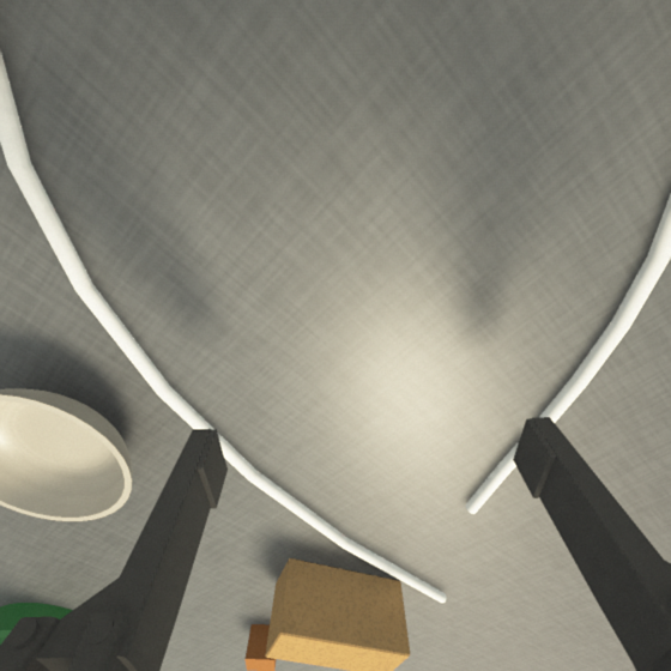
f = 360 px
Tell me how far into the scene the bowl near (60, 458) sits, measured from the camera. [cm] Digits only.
18.0
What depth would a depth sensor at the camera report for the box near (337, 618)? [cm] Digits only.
21.1
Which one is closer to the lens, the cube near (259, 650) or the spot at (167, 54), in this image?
spot at (167, 54)
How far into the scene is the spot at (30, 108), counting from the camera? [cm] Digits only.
10.8
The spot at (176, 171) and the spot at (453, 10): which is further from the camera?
spot at (176, 171)
